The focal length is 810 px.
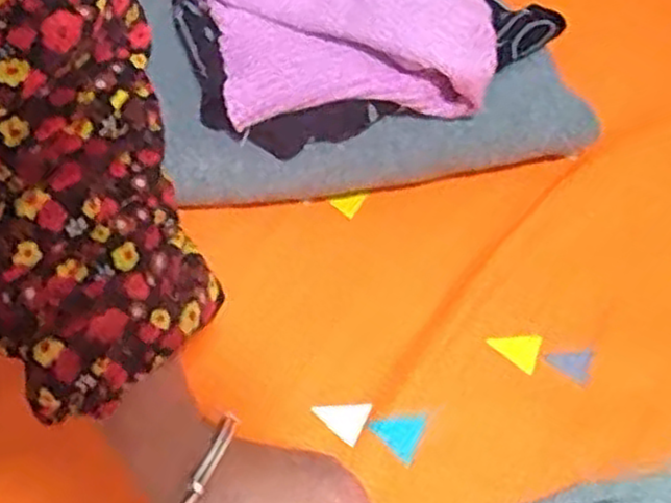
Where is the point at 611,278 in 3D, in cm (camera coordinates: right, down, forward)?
(16.4, 1.3, 53.7)

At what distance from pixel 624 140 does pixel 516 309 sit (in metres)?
0.178

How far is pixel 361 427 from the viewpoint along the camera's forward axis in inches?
17.71

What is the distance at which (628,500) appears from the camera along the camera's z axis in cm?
43.3

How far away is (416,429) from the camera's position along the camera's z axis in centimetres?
45.2

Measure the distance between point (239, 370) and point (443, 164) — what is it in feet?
0.606

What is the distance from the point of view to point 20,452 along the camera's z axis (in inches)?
16.17

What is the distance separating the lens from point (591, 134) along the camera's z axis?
1.842 feet

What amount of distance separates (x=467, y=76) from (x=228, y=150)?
0.501ft

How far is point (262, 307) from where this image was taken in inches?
19.43

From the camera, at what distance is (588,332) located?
0.511 m

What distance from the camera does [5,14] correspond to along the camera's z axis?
26.5 cm

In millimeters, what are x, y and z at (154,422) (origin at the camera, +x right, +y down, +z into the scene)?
(-74, 68, 332)

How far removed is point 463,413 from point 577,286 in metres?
0.118

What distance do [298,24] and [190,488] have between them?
0.978ft

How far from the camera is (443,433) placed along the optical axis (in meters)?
0.461

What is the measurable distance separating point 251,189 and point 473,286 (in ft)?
0.488

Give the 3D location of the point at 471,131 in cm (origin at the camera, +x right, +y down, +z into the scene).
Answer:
(8.5, -7.9, 53.9)
